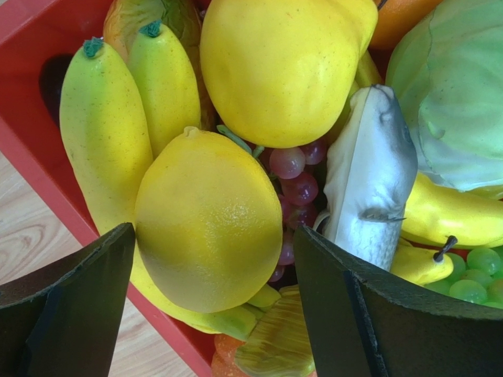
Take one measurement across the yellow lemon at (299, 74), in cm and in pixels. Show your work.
True span ≈ 6.4 cm
Endpoints: (202, 74), (355, 74)
Span in the image = 355 − 202 = 153 px
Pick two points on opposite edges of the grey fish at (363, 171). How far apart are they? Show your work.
True span ≈ 4.0 cm
Endpoints: (327, 162), (413, 185)
Span in the image = √((413 − 327)² + (185 − 162)²) = 89 px
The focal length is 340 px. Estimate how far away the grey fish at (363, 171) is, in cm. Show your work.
Depth = focal length × true span ÷ span in the image = 340 × 4.0 ÷ 89 = 15.3 cm
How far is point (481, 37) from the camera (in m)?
0.14
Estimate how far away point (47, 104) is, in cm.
22.0
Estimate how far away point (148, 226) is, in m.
0.13
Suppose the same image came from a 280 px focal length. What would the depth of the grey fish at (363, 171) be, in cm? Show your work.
Depth = focal length × true span ÷ span in the image = 280 × 4.0 ÷ 89 = 12.6 cm
